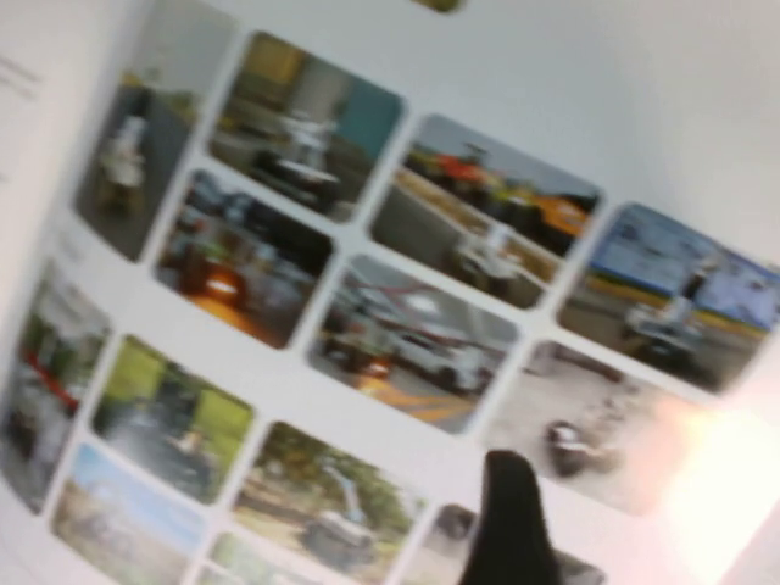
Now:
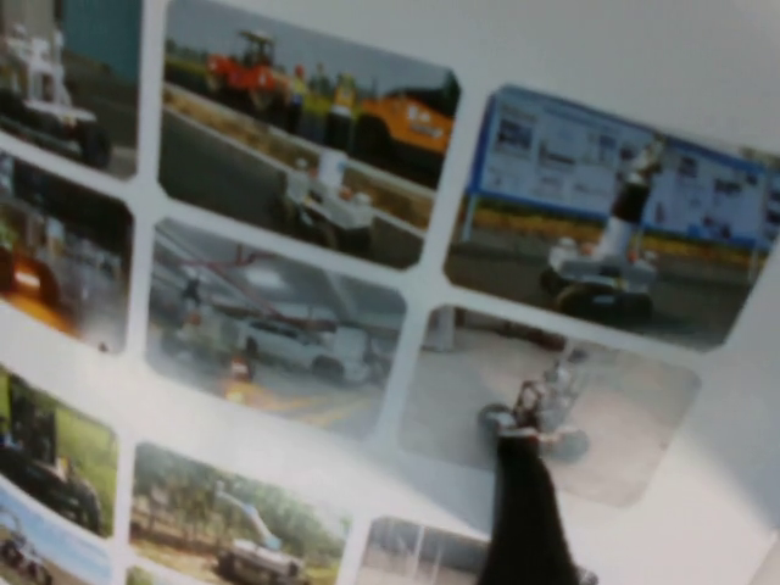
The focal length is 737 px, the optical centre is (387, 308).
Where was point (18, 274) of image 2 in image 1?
[214, 282]
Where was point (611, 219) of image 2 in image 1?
[678, 297]
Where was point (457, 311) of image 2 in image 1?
[557, 346]
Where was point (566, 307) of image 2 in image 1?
[633, 352]
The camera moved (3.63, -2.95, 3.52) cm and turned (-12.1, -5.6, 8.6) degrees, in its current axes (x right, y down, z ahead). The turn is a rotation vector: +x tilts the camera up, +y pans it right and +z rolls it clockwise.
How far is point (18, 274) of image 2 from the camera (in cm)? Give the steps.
Match in image 1: (214, 282)
Lens distortion: small
With the camera's turn undone = (214, 282) rotated by (12.1, 5.6, -8.6) degrees = (271, 146)
Parallax in x = 271 - 18 = 253 px
Pixels from centre = 271 - 387 = -116 px
Depth = (focal length · move right - pixels from centre · move ahead) / parallax = (737 · 3.63 - (-116) · 3.52) / 253 = (2675.31 - (-408.32)) / 253 = 3083.63 / 253 = 12.2 cm
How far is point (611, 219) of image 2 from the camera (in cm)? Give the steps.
Match in image 1: (678, 297)
Lens distortion: small
With the camera's turn undone = (678, 297) rotated by (12.1, 5.6, -8.6) degrees = (759, 81)
Parallax in x = 759 - 611 = 148 px
Pixels from centre = 759 - 387 = 372 px
Depth = (focal length · move right - pixels from centre · move ahead) / parallax = (737 · 3.63 - 372 · 3.52) / 148 = (2675.31 - 1309.44) / 148 = 1365.87 / 148 = 9.2 cm
